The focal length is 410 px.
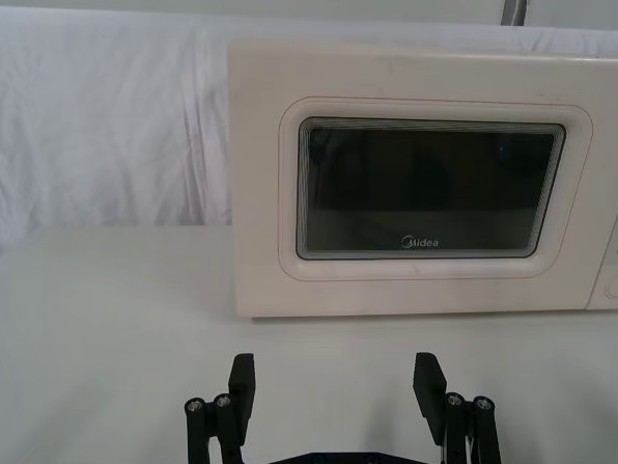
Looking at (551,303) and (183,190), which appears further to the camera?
(183,190)

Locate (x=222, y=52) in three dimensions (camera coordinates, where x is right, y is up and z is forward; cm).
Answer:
(-12.8, 26.5, 60.0)

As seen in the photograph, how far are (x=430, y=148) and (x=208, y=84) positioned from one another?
1.316 ft

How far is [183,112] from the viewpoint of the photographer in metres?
0.623

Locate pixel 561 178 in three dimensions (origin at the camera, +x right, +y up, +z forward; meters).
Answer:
(0.224, 0.048, 0.361)

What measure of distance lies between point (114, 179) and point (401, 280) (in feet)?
1.631

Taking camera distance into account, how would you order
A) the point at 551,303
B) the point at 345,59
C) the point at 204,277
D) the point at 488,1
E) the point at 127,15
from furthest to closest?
the point at 488,1 > the point at 127,15 > the point at 204,277 > the point at 551,303 > the point at 345,59

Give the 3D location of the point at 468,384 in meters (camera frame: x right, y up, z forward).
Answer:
(0.131, -0.126, 0.338)

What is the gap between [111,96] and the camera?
609 mm

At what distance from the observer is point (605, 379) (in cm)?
34.8

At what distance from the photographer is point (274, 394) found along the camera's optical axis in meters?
0.324

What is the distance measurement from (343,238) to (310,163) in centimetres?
7.4

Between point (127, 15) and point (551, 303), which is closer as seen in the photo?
point (551, 303)

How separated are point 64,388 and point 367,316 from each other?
0.273 meters

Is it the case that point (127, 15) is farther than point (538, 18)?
No

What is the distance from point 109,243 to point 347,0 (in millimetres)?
635

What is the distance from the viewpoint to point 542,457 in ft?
0.922

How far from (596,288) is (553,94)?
8.37 inches

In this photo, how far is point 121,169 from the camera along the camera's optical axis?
0.648 m

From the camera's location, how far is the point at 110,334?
389 mm

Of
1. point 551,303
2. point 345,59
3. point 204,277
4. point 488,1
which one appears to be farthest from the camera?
point 488,1

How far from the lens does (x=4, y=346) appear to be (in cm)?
37.0

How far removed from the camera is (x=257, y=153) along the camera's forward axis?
32.2cm
